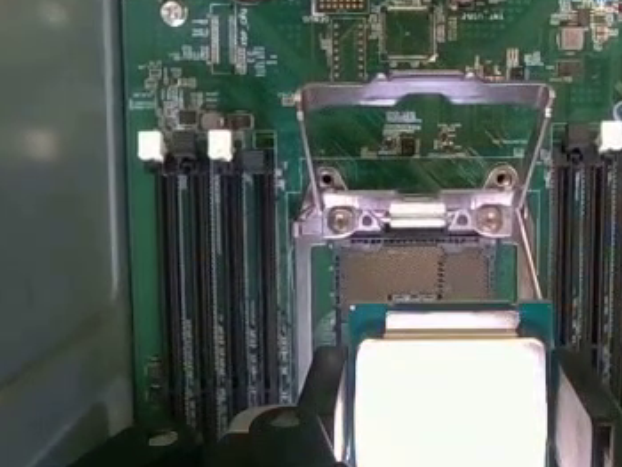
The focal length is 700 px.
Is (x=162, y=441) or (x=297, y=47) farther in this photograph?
(x=297, y=47)

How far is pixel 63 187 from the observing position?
0.191 metres

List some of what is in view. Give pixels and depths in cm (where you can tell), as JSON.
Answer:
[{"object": "thin wire locking lever", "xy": [528, 254]}, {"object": "cpu cover", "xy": [484, 93], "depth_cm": 15.7}]

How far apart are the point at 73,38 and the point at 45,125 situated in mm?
29

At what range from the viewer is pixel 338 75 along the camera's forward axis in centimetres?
21.5

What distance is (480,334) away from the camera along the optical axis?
141mm

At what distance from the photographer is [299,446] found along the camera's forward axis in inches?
3.98

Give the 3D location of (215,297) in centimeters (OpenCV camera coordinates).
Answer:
(-3.0, 2.0, 23.0)

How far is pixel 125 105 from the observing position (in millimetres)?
223

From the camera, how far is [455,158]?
216 mm

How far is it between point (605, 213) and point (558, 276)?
0.024m

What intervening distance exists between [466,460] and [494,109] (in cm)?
11.4

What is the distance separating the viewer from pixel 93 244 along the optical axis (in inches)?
8.30

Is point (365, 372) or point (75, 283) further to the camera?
point (75, 283)

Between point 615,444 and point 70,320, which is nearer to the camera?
point 615,444

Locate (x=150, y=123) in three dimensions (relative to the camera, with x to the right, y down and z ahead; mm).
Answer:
(-50, -35, 223)

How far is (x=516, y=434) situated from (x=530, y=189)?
9.9 cm

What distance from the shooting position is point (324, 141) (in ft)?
0.718
